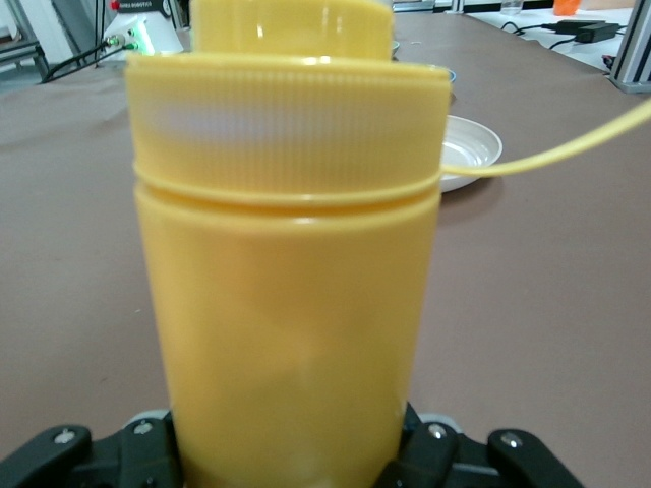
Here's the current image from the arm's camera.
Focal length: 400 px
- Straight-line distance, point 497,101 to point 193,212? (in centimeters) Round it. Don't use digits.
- sixty-three centimetres
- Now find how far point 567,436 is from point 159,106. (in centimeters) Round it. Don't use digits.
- twenty-one centimetres
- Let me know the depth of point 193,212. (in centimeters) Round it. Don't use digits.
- seven centimetres
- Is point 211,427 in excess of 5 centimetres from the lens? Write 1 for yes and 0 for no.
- 1
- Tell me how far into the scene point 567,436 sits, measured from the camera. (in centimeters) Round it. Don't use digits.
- eighteen centimetres
